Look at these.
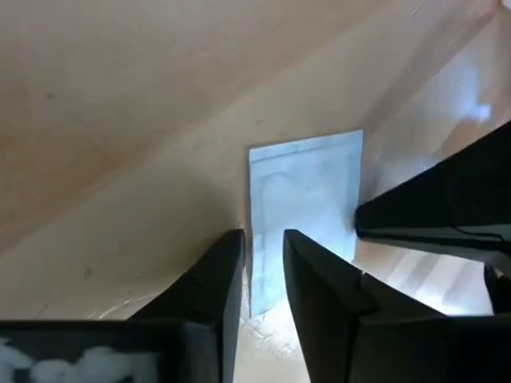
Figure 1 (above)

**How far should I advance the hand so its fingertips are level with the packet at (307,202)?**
0.021 m

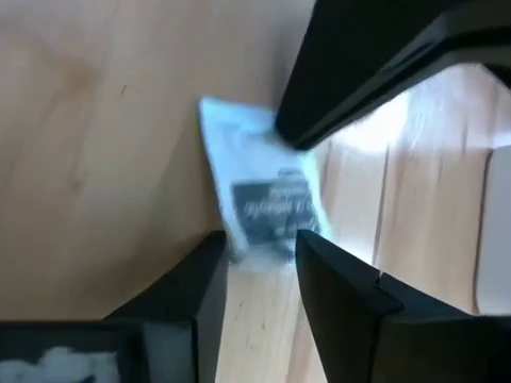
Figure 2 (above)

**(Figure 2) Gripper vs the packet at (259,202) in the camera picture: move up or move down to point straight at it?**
Up

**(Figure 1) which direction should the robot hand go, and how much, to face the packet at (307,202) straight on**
0.015 m right / 0.007 m up

